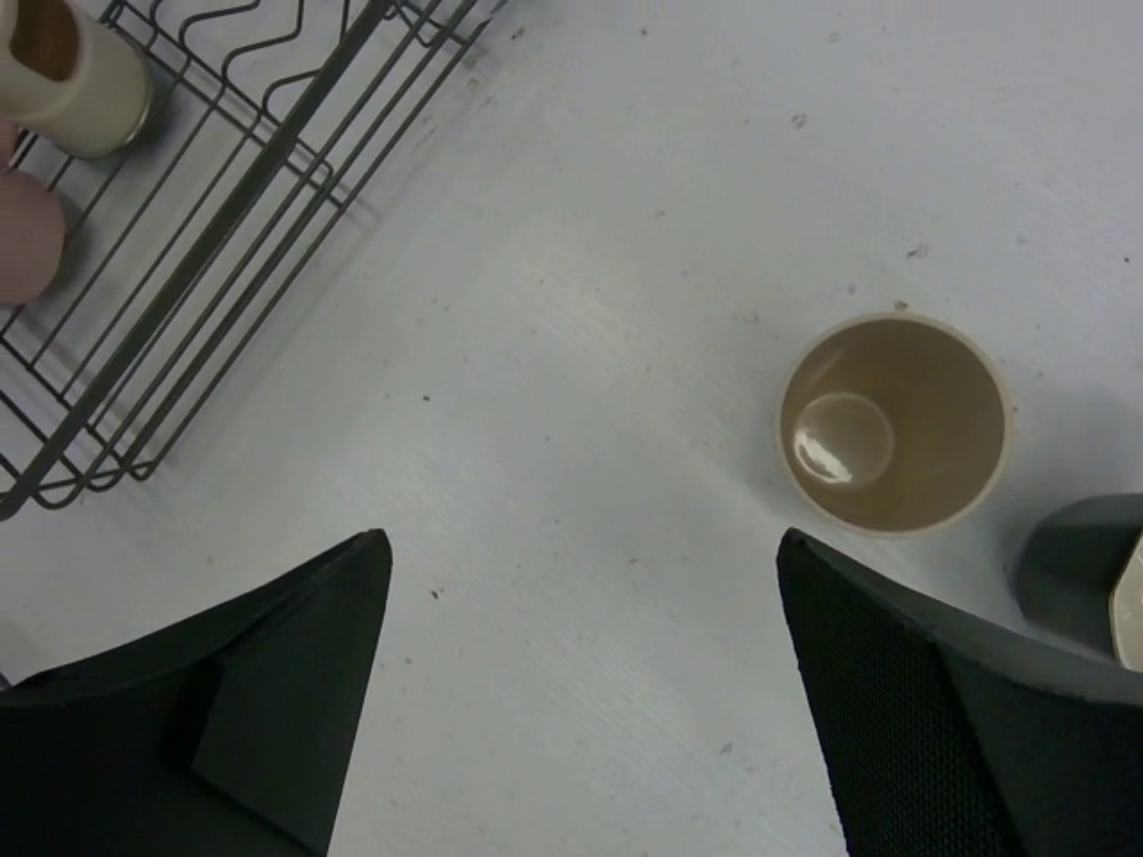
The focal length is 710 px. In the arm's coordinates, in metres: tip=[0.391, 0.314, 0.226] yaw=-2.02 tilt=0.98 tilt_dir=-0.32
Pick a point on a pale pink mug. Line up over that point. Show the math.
Pale pink mug: pixel (29, 209)
Going straight down, the gripper lands at: (663, 512)
Error right in the picture ≈ -0.342 m
Error up in the picture ≈ 0.165 m
Picture right, in the arm's axes = (cos(yaw), sin(yaw)) = (cos(-2.02), sin(-2.02)) = (-0.434, -0.901)
Picture up, in the arm's axes = (-sin(yaw), cos(yaw)) = (0.901, -0.434)
Move = error right * picture right + error up * picture up = -0.342 * (-0.434, -0.901) + 0.165 * (0.901, -0.434) = (0.297, 0.237) m
Goal = tip + move = (0.391, 0.314) + (0.297, 0.237) = (0.688, 0.551) m
Length of the move = sqrt(0.297^2 + 0.237^2) = 0.380 m
Lined up already (within 0.02 m)? 0.380 >= 0.02, so no
